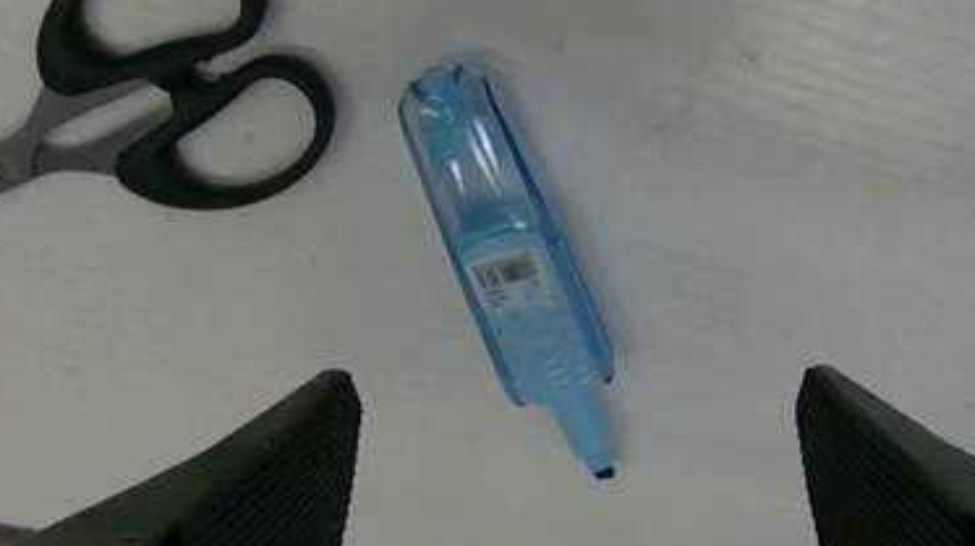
the blue marker at (x=518, y=270)_width	0.025 meters
